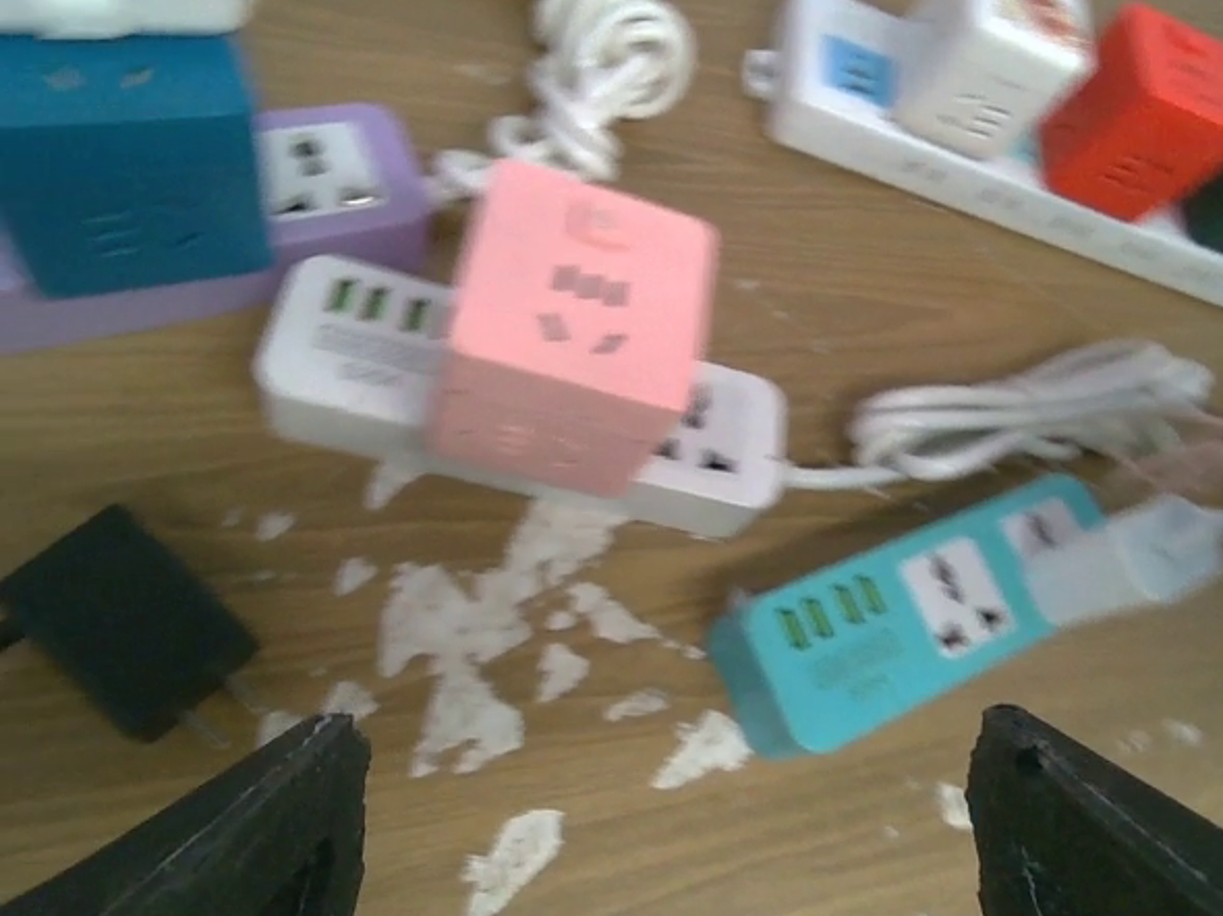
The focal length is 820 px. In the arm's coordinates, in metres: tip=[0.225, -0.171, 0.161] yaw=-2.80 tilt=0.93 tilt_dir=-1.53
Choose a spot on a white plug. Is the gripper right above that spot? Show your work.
White plug: at (1153, 552)
Spot straight below the gripper: (469, 809)
Offset right in the image ~ 0.191 m
Offset up in the image ~ 0.070 m
Image right, in the arm's axes = (cos(yaw), sin(yaw)) = (cos(-2.80), sin(-2.80)) = (-0.942, -0.335)
Image up, in the arm's axes = (-sin(yaw), cos(yaw)) = (0.335, -0.942)
Move = offset right * image right + offset up * image up = 0.191 * (-0.942, -0.335) + 0.070 * (0.335, -0.942) = (-0.156, -0.130) m
Target = tip + move = (0.225, -0.171) + (-0.156, -0.130) = (0.069, -0.301) m
Length of the move = sqrt((-0.156)**2 + (-0.130)**2) = 0.203 m
Lined up (within 0.02 m)? 0.203 >= 0.02, so no
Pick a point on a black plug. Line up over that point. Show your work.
Black plug: at (146, 639)
Spot straight below the gripper: (469, 809)
Offset right in the image ~ -0.083 m
Offset up in the image ~ 0.036 m
Image right, in the arm's axes = (cos(yaw), sin(yaw)) = (cos(-2.80), sin(-2.80)) = (-0.942, -0.335)
Image up, in the arm's axes = (-sin(yaw), cos(yaw)) = (0.335, -0.942)
Move = offset right * image right + offset up * image up = -0.083 * (-0.942, -0.335) + 0.036 * (0.335, -0.942) = (0.090, -0.006) m
Target = tip + move = (0.225, -0.171) + (0.090, -0.006) = (0.315, -0.177) m
Length of the move = sqrt(0.090**2 + (-0.006)**2) = 0.090 m
Lined up already (within 0.02 m)? 0.090 >= 0.02, so no
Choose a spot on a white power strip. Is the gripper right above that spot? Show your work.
White power strip: at (826, 79)
Spot straight below the gripper: (469, 809)
Offset right in the image ~ 0.123 m
Offset up in the image ~ 0.289 m
Image right, in the arm's axes = (cos(yaw), sin(yaw)) = (cos(-2.80), sin(-2.80)) = (-0.942, -0.335)
Image up, in the arm's axes = (-sin(yaw), cos(yaw)) = (0.335, -0.942)
Move = offset right * image right + offset up * image up = 0.123 * (-0.942, -0.335) + 0.289 * (0.335, -0.942) = (-0.019, -0.313) m
Target = tip + move = (0.225, -0.171) + (-0.019, -0.313) = (0.206, -0.484) m
Length of the move = sqrt((-0.019)**2 + (-0.313)**2) = 0.314 m
Lined up (within 0.02 m)? 0.314 >= 0.02, so no
